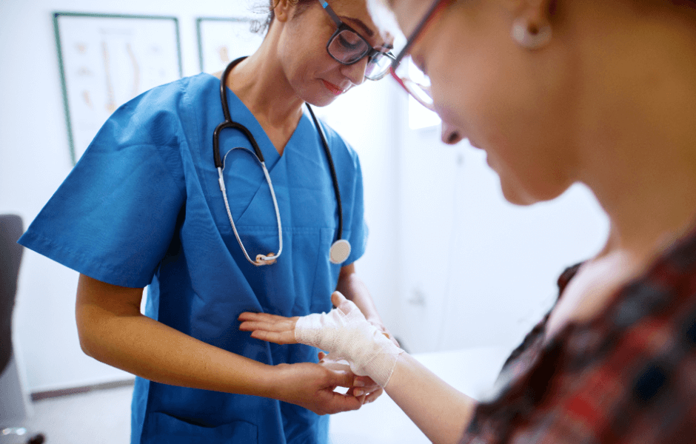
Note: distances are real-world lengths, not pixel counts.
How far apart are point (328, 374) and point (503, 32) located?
0.64 m

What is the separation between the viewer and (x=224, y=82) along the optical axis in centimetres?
81

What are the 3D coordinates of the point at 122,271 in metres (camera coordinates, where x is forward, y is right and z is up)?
(0.64, -0.38, -0.08)

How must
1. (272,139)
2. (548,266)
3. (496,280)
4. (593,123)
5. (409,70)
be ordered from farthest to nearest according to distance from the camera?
(496,280) → (548,266) → (272,139) → (409,70) → (593,123)

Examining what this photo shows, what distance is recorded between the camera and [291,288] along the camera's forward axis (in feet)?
2.61

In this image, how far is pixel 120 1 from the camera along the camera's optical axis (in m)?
2.15

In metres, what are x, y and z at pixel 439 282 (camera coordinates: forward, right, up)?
(2.11, 0.51, -0.34)

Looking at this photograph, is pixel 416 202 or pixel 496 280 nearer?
pixel 496 280

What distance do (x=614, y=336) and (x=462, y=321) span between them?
1723 millimetres

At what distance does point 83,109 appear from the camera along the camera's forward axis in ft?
7.21

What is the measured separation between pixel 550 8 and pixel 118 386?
9.77 ft

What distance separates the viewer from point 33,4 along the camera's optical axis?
6.77 feet

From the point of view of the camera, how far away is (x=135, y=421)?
0.80m

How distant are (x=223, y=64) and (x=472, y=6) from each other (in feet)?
7.86

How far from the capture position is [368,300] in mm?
1021

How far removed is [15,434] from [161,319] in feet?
6.17

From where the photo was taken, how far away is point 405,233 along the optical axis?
2.62 meters

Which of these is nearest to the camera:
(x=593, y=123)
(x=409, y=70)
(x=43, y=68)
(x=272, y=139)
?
(x=593, y=123)

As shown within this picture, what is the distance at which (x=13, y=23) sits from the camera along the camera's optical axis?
2.05m

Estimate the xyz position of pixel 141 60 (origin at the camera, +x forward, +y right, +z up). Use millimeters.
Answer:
(2225, -1220, 954)

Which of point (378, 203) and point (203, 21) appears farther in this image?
point (378, 203)

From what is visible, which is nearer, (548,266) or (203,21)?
(548,266)

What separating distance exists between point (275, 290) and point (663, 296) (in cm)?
67
